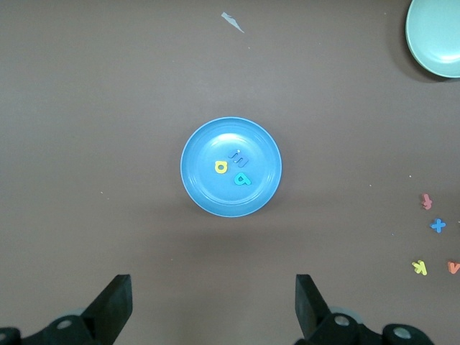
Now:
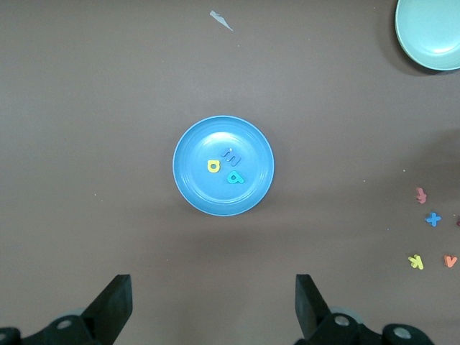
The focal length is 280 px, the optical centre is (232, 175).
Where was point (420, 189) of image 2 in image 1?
[426, 195]
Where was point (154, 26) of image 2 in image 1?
[165, 26]
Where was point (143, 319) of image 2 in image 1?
[146, 318]
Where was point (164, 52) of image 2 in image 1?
[175, 52]
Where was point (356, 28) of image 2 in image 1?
[367, 33]
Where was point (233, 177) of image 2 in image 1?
[240, 178]
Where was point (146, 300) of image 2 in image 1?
[149, 299]
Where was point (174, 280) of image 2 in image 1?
[178, 280]
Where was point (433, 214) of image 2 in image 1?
[437, 220]
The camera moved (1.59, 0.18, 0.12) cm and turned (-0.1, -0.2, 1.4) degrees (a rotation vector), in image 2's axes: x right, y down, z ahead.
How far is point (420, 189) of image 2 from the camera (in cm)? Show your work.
Same point in image 1: (426, 195)
Lens distortion: small
With the camera's turn undone = (426, 195) rotated by (0.1, 0.2, -1.4) degrees = (428, 190)
Disparity in x = 428 − 420 = 8 px, too small to triangulate
Depth ≈ 57.0 cm
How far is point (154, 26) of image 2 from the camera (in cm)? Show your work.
Same point in image 1: (165, 26)
Lens distortion: small
With the camera's turn undone = (165, 26) rotated by (0.1, 0.2, -1.4) degrees = (162, 27)
Disparity in x = 162 − 154 = 8 px, too small to triangulate
Depth ≈ 53.1 cm
